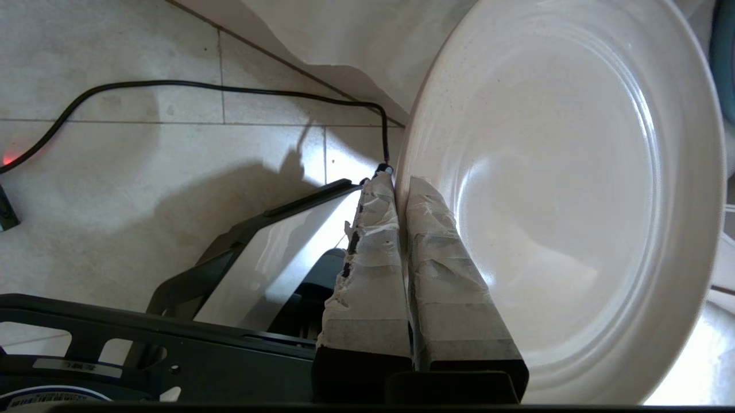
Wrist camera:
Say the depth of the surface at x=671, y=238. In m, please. Around 0.191 m.
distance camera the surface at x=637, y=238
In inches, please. 7.6 in, roughly.
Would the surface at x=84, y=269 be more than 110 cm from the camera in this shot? No
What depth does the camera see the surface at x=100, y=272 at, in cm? Roughly 59.4 cm from the viewpoint.
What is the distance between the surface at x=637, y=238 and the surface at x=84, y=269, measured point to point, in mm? It's about 711 mm.
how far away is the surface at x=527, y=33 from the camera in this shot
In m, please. I'd estimate 0.155 m.
